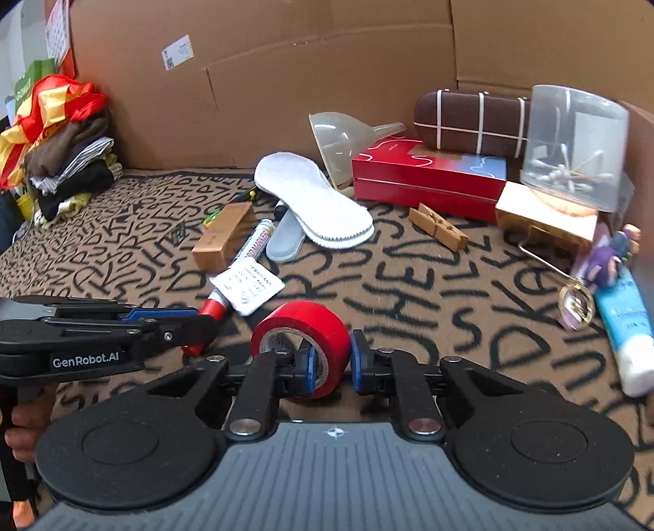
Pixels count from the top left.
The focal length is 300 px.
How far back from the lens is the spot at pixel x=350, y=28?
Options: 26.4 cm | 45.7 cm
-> 26.4 cm
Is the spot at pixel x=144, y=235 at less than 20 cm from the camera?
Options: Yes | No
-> No
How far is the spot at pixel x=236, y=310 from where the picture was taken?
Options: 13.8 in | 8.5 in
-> 8.5 in
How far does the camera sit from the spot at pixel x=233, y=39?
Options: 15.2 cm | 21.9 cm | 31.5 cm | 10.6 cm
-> 31.5 cm
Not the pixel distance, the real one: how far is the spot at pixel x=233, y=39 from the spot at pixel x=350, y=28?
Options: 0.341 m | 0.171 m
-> 0.171 m
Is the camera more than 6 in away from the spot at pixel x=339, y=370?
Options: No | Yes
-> No
